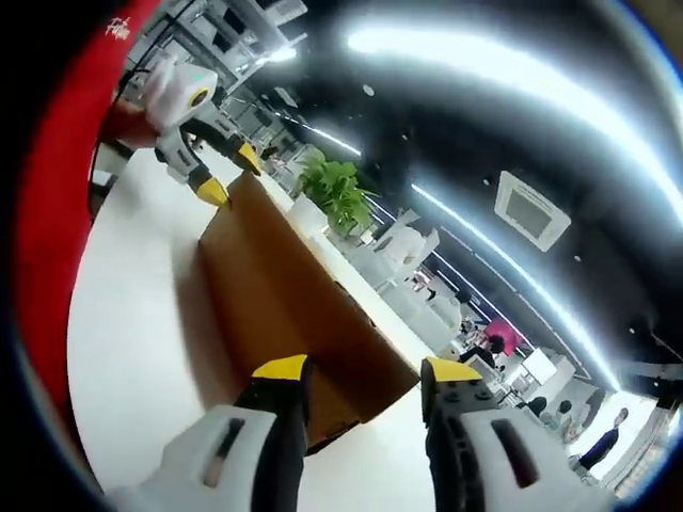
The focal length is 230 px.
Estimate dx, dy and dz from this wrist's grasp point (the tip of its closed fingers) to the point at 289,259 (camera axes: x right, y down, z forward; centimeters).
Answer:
(-6.2, -5.5, 3.2)

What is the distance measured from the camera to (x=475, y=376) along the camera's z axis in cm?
7.7

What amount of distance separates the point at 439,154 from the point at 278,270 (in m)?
3.258

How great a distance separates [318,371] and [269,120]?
18.815 ft

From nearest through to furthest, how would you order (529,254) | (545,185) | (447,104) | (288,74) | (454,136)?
(545,185), (447,104), (454,136), (529,254), (288,74)

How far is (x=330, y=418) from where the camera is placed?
10.7 cm

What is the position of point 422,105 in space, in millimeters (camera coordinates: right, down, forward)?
(768, -1891, 2196)

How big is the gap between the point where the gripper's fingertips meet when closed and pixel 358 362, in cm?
2.1

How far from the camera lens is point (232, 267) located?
7.62 inches

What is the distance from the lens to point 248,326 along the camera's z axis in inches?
6.32

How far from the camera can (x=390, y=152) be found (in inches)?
146.41

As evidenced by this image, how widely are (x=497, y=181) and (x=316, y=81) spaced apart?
349.1 cm

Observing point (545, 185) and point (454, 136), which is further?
point (454, 136)

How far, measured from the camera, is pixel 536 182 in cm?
175.6

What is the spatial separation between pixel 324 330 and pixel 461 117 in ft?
8.780

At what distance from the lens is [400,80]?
2.037m

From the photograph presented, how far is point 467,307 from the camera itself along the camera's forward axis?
4.307 meters

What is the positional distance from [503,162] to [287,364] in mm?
2750

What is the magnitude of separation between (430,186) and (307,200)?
11.175 ft

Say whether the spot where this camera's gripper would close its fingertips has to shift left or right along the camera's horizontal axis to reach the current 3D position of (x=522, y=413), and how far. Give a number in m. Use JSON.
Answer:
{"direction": "right", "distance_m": 0.042}

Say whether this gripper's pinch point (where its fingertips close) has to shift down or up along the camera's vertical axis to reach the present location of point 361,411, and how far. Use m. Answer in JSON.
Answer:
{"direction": "down", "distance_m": 0.027}

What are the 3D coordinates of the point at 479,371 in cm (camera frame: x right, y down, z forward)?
(133.4, 124.8, 200.1)

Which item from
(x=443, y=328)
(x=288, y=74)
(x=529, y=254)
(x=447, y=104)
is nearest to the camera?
(x=443, y=328)

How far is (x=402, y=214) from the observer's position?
469.5 cm

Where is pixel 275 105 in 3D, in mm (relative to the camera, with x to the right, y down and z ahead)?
(-2078, -3845, 4328)

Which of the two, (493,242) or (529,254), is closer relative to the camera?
(529,254)

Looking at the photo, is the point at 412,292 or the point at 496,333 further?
the point at 496,333
